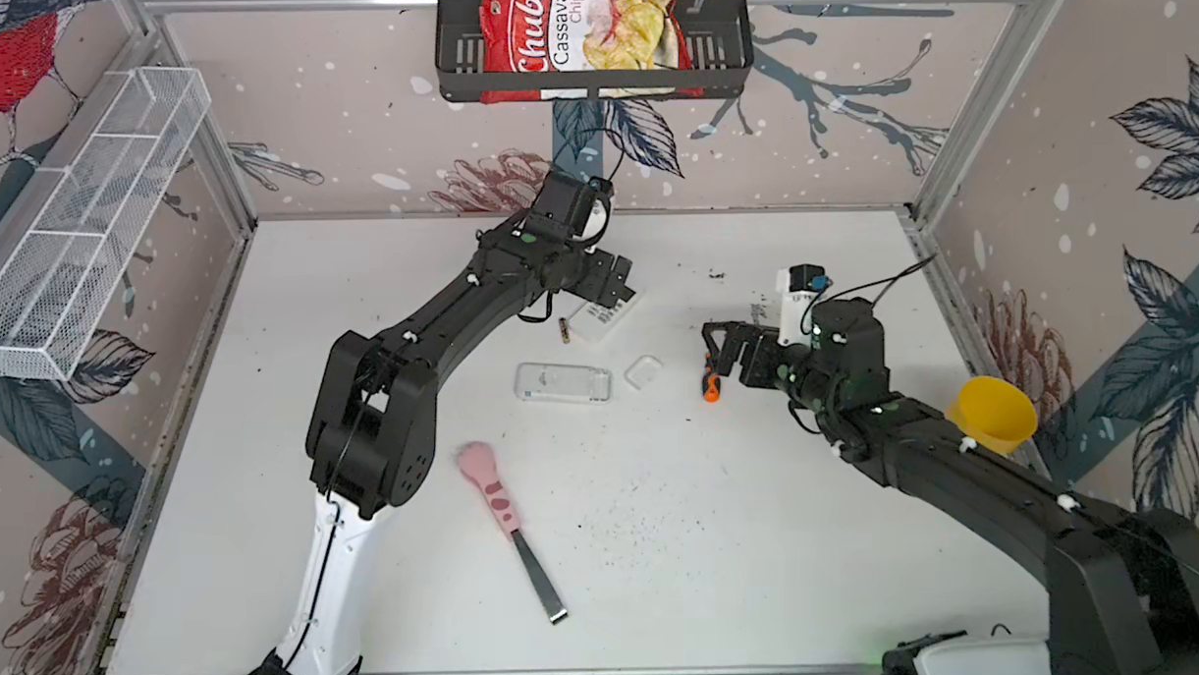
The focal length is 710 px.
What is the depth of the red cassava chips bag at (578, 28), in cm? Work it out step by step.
Edge pixels: (477, 28), (678, 28)
Physical size ≈ 25.0 cm
Size in pixels = 678 - 477 = 201 px
Depth = focal length * physical size / size in pixels = 710 * 25.0 / 201 = 88.3 cm
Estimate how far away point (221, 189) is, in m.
1.20
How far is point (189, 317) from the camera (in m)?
1.15
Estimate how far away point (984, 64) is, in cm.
105.7
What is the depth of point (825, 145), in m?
1.20
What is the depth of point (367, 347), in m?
0.58
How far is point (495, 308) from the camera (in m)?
0.67
